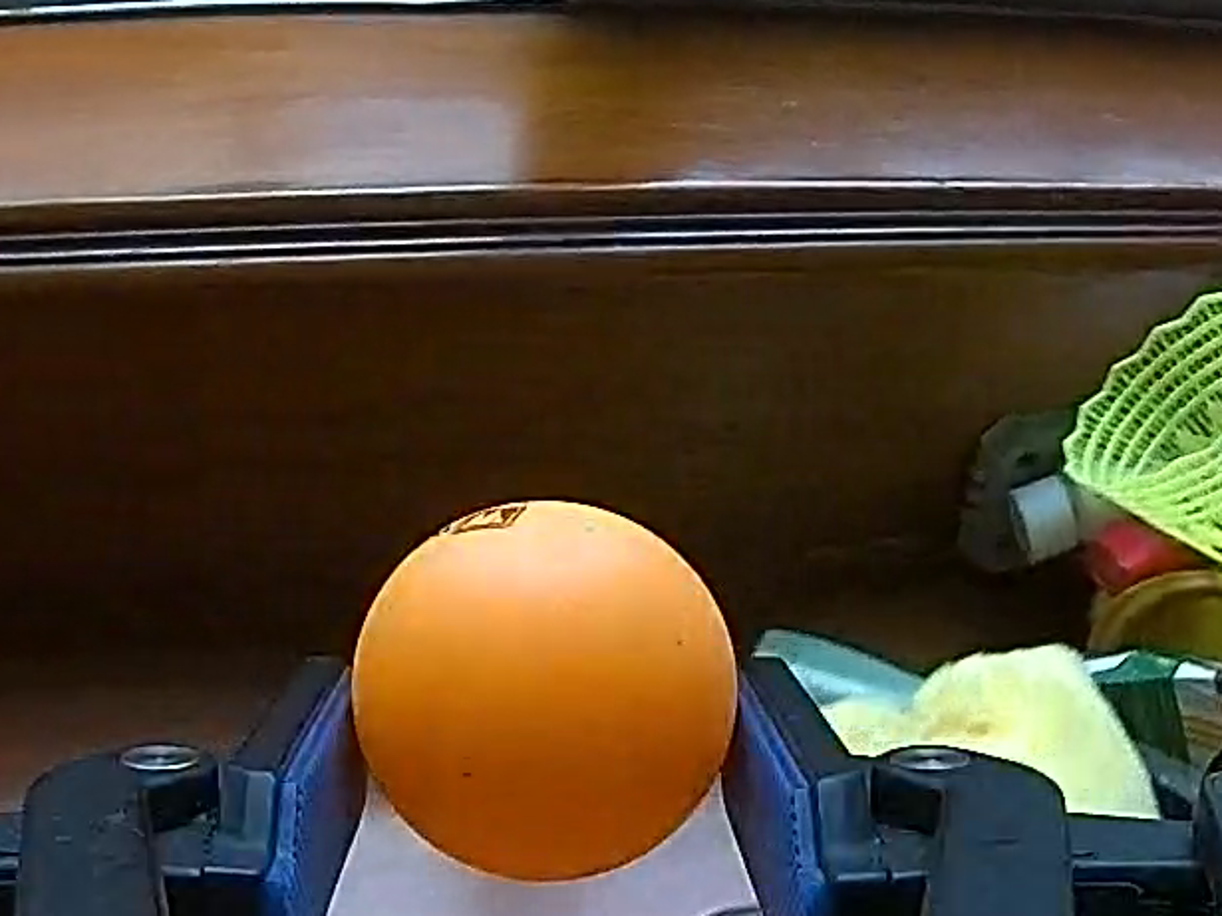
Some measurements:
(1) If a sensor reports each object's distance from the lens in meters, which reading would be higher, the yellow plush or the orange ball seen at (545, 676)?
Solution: the yellow plush
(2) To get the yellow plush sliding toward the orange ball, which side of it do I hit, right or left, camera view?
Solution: right
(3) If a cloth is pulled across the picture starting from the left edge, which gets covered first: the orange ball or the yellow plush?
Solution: the orange ball
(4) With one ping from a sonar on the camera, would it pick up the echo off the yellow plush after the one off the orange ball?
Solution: yes
